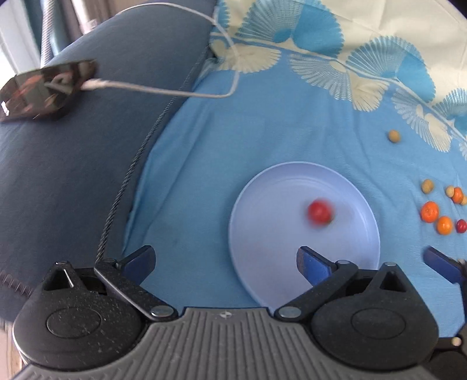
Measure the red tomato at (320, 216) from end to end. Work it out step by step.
True size ≈ 3.2 cm
Opposite edges: (320, 199), (320, 226)
Size in pixels = 226 - 199 = 27 px
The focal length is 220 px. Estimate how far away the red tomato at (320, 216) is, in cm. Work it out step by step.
Depth = focal length * true size / size in pixels = 220 * 3.2 / 27 = 26.1 cm
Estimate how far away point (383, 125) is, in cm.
35.6
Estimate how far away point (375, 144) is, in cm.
33.0
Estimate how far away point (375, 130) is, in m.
0.347
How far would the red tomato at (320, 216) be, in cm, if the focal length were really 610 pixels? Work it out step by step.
Depth = focal length * true size / size in pixels = 610 * 3.2 / 27 = 72.3 cm
